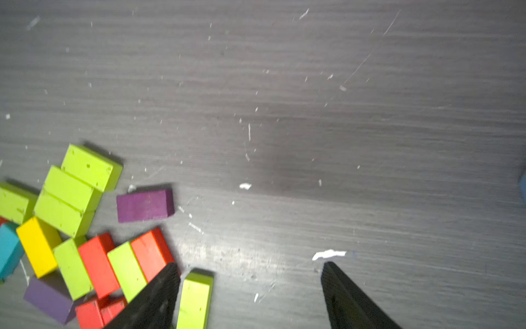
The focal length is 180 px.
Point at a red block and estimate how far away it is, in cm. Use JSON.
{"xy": [94, 250], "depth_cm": 20.4}
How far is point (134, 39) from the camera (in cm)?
21.8
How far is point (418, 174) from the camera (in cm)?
18.2
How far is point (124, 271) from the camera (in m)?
0.201
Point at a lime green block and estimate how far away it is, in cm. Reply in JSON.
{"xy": [86, 165], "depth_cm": 20.7}
